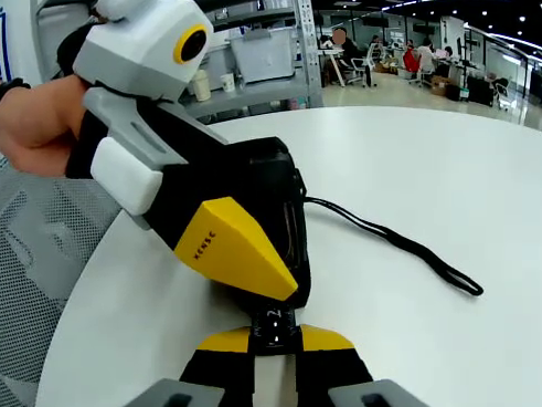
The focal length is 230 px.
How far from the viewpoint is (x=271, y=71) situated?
98.1cm

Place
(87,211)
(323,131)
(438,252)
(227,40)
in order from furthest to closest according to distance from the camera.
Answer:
(227,40), (323,131), (87,211), (438,252)

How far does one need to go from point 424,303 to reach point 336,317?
0.060 m

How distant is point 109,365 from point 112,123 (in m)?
0.160

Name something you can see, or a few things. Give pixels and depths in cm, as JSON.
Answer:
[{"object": "case", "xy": [275, 208], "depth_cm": 10.7}, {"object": "loose curve", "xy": [397, 242], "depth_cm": 15.4}]

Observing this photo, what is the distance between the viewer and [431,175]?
0.705 feet

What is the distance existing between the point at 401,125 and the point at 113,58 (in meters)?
0.388

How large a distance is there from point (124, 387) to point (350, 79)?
469.4cm

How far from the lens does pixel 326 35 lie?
3742 millimetres

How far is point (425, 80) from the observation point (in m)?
3.414

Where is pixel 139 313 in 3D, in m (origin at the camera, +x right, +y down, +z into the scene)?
(-0.101, 0.082, 0.143)

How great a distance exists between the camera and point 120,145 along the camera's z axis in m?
0.074

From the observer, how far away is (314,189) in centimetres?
22.6

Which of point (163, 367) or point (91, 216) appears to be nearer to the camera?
point (163, 367)

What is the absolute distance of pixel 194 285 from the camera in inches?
6.25

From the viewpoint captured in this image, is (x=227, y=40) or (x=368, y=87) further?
(x=368, y=87)

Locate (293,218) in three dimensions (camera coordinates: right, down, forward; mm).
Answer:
(10, 7, 110)

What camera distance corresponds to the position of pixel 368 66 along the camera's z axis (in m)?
3.466
